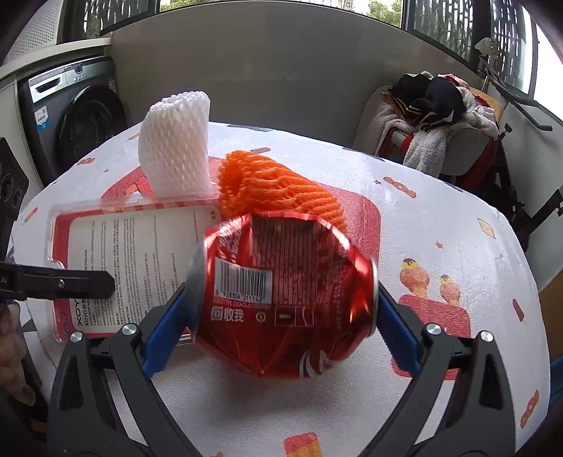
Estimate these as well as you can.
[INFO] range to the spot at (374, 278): 3.8 inches
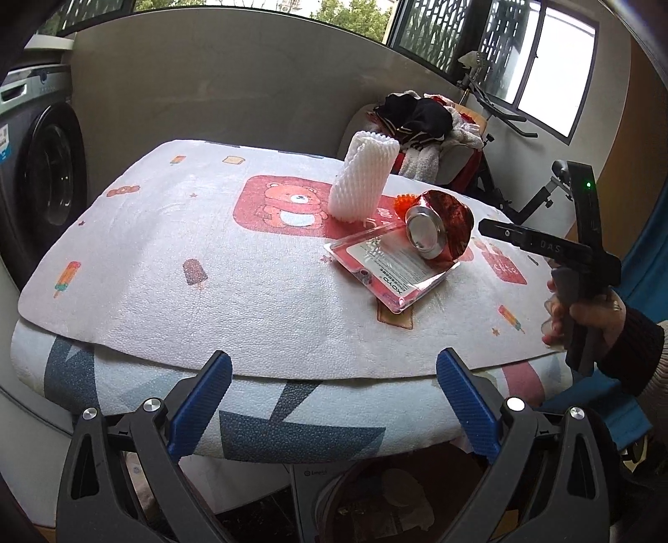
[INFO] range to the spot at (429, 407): 7.3 inches
